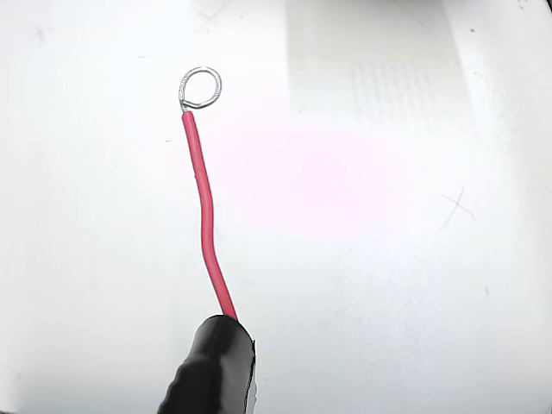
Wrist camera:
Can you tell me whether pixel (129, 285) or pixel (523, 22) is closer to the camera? Pixel (129, 285)
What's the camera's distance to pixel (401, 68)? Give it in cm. Approximately 28.9 cm
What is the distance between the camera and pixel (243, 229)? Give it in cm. Approximately 25.3 cm
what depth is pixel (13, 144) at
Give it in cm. Approximately 27.3 cm
